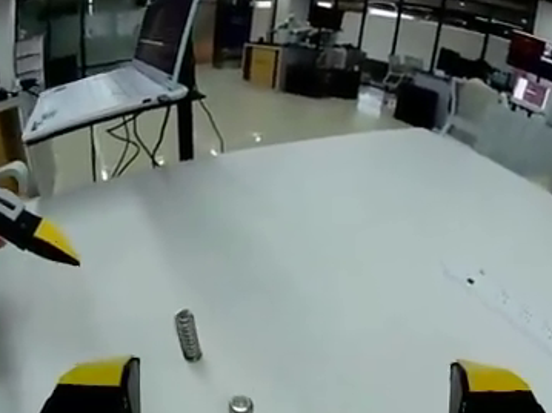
Query: What's the depth to the laptop near <160, 20>? Answer in centimetres. Round it. Write numbers in words.
Result: Fifty-two centimetres
Query: Say whether the point at <438, 251> is located less than 20 centimetres from the camera that shot this. True or false?
Result: False
Query: Is the point at <331, 201> further back in the scene than the point at <440, 33>? True or false?
Result: False
Query: Estimate the camera's range to the point at <196, 260>. Answer in centimetres. Round it. Write numbers in words.
Result: Thirty-seven centimetres
Query: What is the depth value of the point at <117, 45>? Answer in centimetres. Round it. Write numbers in words.
Result: Four hundred eighty-eight centimetres
Query: Find the depth of the point at <366, 83>. Answer in centimetres. Round it. Write numbers in words.
Result: Five hundred fifty-five centimetres
Query: If I'm looking through this camera, how far away is the point at <109, 57>? Answer in centimetres. Round it. Write numbers in words.
Result: Four hundred ninety-two centimetres
